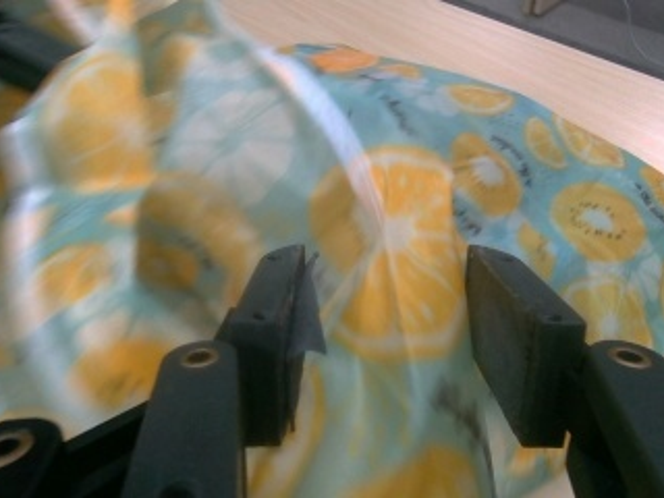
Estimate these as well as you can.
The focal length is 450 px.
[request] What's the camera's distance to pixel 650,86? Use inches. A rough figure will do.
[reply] 14 inches
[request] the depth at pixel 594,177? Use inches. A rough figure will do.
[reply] 10 inches
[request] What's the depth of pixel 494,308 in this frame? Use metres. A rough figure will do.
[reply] 0.09 metres
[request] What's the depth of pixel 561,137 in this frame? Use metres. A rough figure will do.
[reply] 0.25 metres
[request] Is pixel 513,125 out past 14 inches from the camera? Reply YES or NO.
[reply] NO
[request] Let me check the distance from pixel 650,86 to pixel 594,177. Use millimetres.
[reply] 177 millimetres
